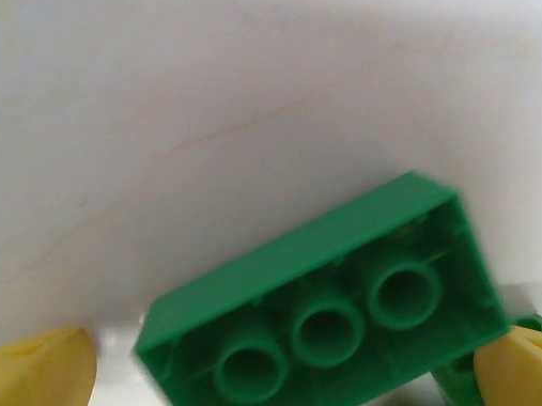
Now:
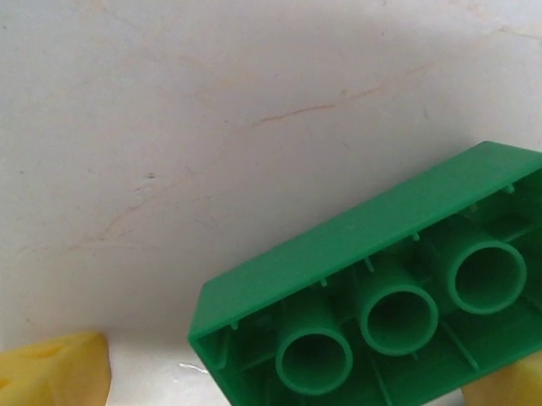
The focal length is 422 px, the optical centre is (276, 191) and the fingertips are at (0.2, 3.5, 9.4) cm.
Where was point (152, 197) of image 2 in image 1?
[86, 223]
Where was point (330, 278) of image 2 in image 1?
[263, 298]
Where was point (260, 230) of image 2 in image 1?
[194, 248]
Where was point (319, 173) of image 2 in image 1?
[243, 192]
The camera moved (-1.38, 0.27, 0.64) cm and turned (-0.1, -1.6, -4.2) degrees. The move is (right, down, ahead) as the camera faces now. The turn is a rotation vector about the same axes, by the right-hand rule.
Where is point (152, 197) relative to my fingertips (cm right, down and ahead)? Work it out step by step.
Same point in image 1: (86, 223)
Lens distortion: small
Corrected for the turn = (86, 223) rotated by (0.1, 1.6, 4.2) degrees = (98, 208)
Parallax in x = 98 − 152 = -54 px
Pixels from centre = 98 − 276 = -178 px
Depth = (focal length × move right − pixels from centre × move ahead) / parallax = (422 × (-1.38) − (-178) × 0.64) / (-54) = (-582.36 − (-113.92)) / (-54) = -468.44 / (-54) = 8.7 cm
Right of the camera = (x − centre x) × depth / focal length = (152 − 276) × 8.7 / 422 = -2.6 cm
Down from the camera = (y − centre y) × depth / focal length = (197 − 191) × 8.7 / 422 = 0.1 cm
Offset = (right, down, depth) − fingertips = (-2.6, 0.1, 8.7) − (0.2, 3.5, 9.4) = (-2.8, -3.4, -0.7) cm
Is that point where the fingertips would close? no
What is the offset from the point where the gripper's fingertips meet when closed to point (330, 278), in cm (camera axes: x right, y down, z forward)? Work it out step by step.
Same point in image 1: (263, 298)
Lens distortion: small
Corrected for the turn = (263, 298) rotated by (0.1, 1.6, 4.2) degrees = (267, 296)
Parallax in x = 267 − 330 = -63 px
Pixels from centre = 267 − 276 = -9 px
Depth = (focal length × move right − pixels from centre × move ahead) / parallax = (422 × (-1.38) − (-9) × 0.64) / (-63) = (-582.36 − (-5.76)) / (-63) = -576.6 / (-63) = 9.2 cm
Right of the camera = (x − centre x) × depth / focal length = (330 − 276) × 9.2 / 422 = 1.2 cm
Down from the camera = (y − centre y) × depth / focal length = (278 − 191) × 9.2 / 422 = 1.9 cm
Offset = (right, down, depth) − fingertips = (1.2, 1.9, 9.2) − (0.2, 3.5, 9.4) = (1.0, -1.6, -0.2) cm
Is that point where the fingertips would close? maybe
